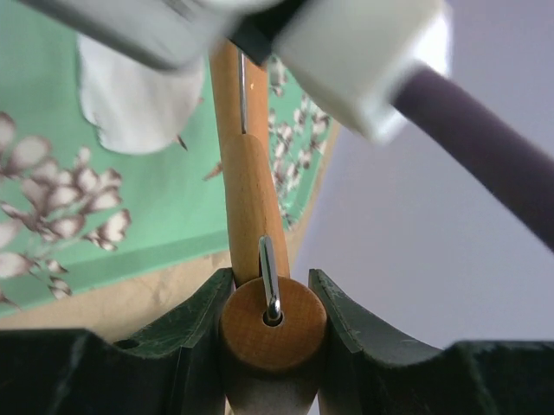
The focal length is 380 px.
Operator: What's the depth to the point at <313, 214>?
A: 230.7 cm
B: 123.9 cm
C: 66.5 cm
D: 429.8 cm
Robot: C
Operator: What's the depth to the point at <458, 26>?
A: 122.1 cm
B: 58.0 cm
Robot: B
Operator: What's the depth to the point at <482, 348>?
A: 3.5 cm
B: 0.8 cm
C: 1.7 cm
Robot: A
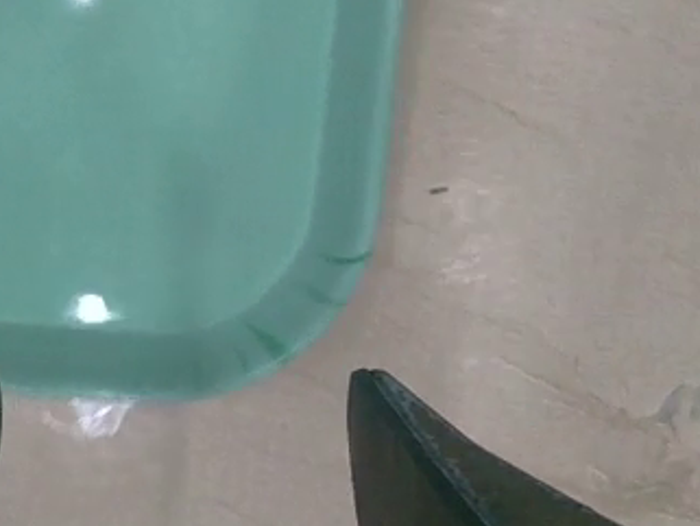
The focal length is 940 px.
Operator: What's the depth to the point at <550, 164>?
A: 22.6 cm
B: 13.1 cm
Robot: A
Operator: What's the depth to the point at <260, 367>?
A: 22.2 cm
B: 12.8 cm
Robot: A
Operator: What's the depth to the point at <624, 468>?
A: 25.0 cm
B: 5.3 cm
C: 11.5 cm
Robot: A
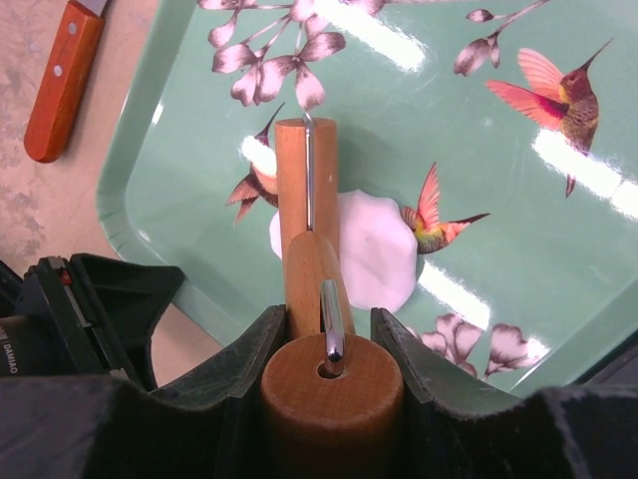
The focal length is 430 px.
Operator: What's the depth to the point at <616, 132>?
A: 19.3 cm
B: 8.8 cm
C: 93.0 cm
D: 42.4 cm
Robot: A
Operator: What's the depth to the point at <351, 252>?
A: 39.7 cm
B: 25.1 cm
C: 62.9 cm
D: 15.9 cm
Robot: B
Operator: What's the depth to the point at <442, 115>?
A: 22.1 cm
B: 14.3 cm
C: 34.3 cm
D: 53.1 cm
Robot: A
